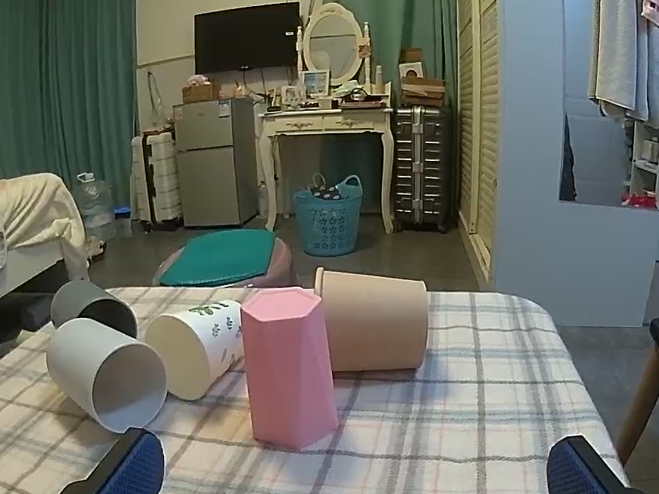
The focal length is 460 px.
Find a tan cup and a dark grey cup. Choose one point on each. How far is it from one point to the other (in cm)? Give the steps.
Tan cup: at (377, 326), depth ≈ 34.7 cm
Dark grey cup: at (89, 308), depth ≈ 36.7 cm
Offset in the image plane ≈ 25.7 cm
Depth offset = 36.7 − 34.7 = 2.0 cm
Total distance = √(offset in the image plane² + depth offset²) = √(25.7² + 2.0²) = 25.8 cm
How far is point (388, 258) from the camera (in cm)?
218.7
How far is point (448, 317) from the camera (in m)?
0.469
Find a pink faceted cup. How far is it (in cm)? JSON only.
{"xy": [287, 379], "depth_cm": 28.3}
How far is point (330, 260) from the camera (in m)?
2.207
